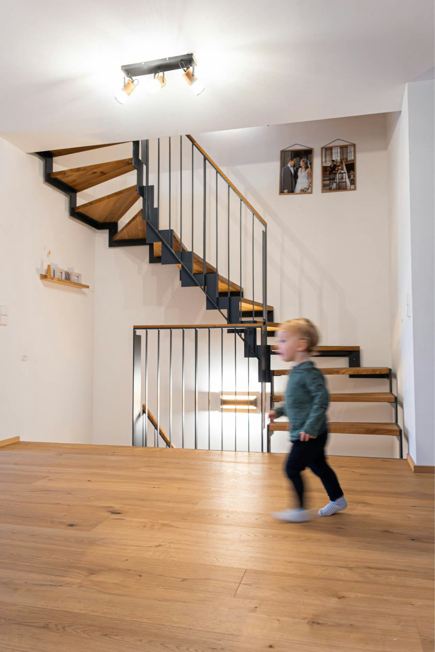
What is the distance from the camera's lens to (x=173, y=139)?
17.7ft

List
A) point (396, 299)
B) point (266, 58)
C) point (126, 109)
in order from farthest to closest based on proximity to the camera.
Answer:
point (396, 299)
point (126, 109)
point (266, 58)

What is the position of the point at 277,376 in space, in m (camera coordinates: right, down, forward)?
(0.68, 0.58, 5.00)

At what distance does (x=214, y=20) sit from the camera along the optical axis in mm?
2262

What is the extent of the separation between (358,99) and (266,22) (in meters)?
1.03

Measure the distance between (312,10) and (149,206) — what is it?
235 centimetres

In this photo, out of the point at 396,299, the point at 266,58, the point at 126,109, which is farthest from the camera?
the point at 396,299

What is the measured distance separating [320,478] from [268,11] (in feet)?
7.38

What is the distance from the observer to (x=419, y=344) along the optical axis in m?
2.70

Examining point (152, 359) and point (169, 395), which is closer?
point (169, 395)

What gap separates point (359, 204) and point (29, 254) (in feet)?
11.3

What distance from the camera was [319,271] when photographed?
4.97 meters

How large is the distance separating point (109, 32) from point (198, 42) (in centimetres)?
48

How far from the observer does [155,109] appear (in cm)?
317

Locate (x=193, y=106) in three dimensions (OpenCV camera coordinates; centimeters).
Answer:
(-17, -155, 313)

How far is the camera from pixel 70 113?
3.20m

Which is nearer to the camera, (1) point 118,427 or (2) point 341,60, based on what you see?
(2) point 341,60

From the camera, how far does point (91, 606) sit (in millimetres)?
1250

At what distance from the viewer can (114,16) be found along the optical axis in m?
2.24

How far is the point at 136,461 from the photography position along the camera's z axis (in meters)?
2.90

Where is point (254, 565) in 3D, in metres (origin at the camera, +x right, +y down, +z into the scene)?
(0.12, 0.81, 1.49)

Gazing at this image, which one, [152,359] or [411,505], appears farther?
[152,359]

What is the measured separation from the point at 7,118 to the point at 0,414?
89.7 inches
